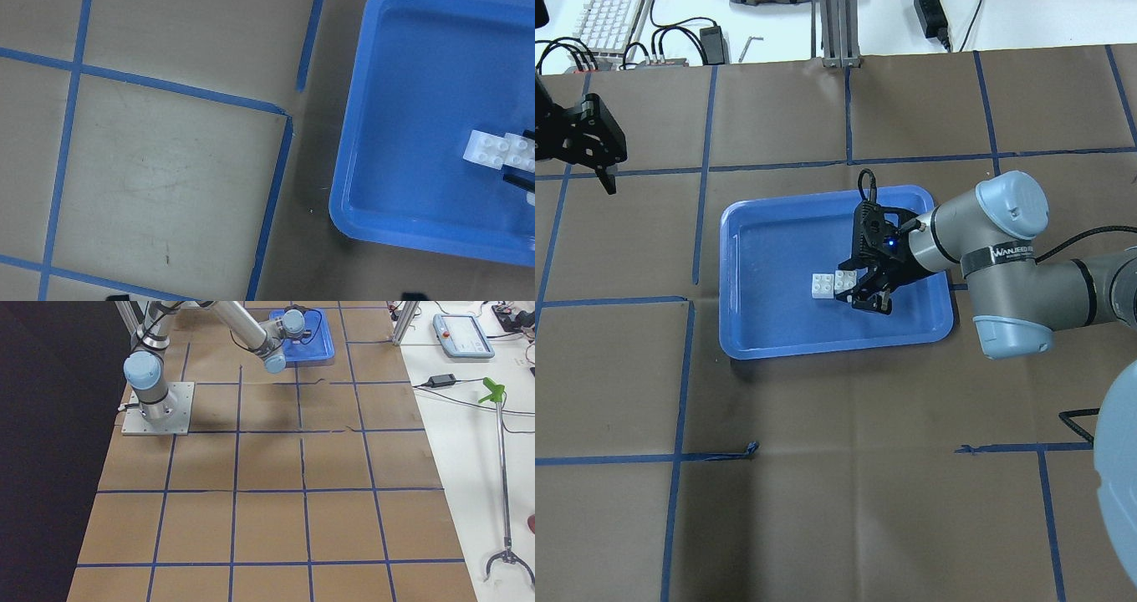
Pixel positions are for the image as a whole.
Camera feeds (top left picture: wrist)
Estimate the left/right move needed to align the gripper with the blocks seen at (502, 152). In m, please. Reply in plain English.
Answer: The off-center distance of the blocks seen at (502, 152) from the gripper centerline is 0.261 m right.
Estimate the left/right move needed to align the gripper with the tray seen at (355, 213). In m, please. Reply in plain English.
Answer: The off-center distance of the tray seen at (355, 213) from the gripper centerline is 0.118 m right.
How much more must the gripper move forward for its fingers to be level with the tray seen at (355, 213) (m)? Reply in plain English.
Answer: The axial distance from the jaws to the tray seen at (355, 213) is 0.309 m.
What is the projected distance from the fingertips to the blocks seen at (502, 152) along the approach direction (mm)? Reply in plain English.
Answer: Only counting the approach direction, the blocks seen at (502, 152) is forward of the fingertip plane by 287 mm.
